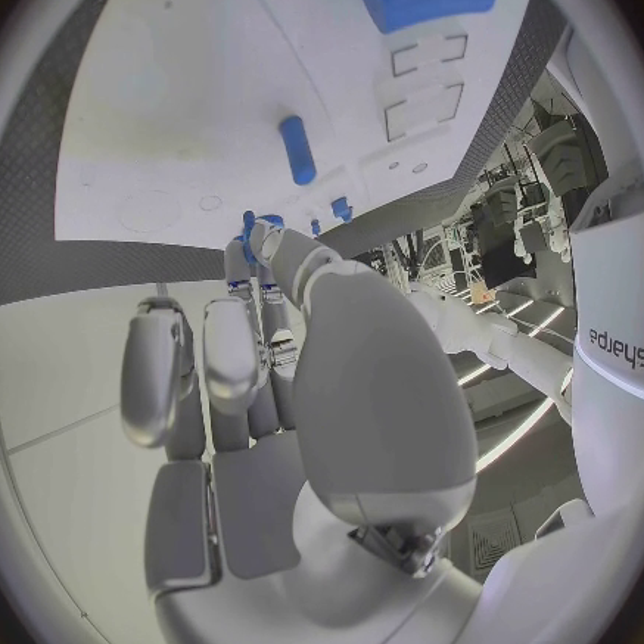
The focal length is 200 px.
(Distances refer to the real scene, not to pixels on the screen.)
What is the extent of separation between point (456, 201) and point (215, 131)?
0.535 metres

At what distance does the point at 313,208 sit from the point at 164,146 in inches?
7.80

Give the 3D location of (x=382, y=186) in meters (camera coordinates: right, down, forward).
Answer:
(0.087, -0.153, 0.249)

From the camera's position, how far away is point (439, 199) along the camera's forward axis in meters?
0.367

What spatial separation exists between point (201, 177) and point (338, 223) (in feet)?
0.822

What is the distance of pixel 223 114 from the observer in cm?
8.7

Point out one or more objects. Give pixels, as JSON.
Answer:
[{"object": "small blue pin", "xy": [249, 223]}]

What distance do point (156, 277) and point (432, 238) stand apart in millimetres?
2869

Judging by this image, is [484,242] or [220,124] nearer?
[220,124]

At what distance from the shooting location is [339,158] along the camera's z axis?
170 mm

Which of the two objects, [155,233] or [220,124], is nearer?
[220,124]

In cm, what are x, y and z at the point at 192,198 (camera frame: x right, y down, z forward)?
(-12.2, -9.3, 14.8)

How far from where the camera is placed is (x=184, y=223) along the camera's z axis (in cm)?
17.7

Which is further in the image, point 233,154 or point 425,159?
point 425,159

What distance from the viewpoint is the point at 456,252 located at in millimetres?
2776

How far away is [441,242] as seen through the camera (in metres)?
2.319

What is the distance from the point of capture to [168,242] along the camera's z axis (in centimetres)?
19.5

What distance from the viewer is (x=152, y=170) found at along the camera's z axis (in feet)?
0.317
